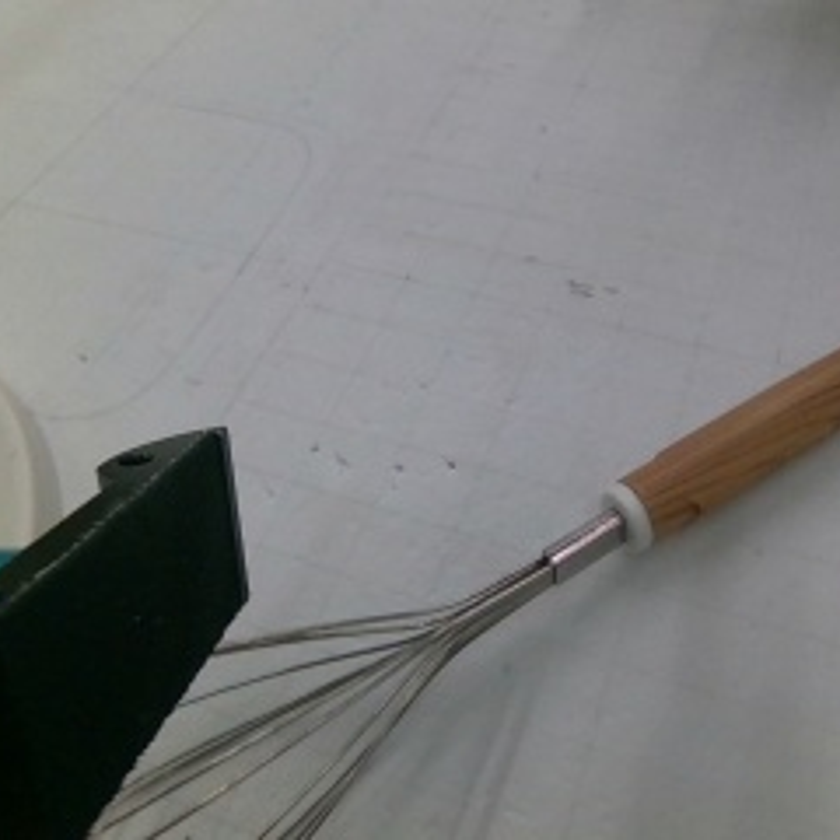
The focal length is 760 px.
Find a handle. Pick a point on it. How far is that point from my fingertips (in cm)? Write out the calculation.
Where the fingertips would meet: pixel (597, 463), depth ≈ 11.2 cm
Handle: pixel (782, 421), depth ≈ 18.9 cm
Ahead = object depth - fingertip depth = 18.9 - 11.2 = 7.7 cm
Right of the fingertips ≈ 5.3 cm
Down from the fingertips ≈ -0.6 cm
Straight-line distance = sqrt(ahead^2 + right^2 + down^2) = sqrt(7.7^2 + 5.3^2 + (-0.6)^2) = 9.4 cm
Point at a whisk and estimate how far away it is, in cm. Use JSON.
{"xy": [320, 726], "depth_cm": 17.0}
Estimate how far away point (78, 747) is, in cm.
6.5
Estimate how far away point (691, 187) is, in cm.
27.3
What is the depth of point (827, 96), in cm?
30.3
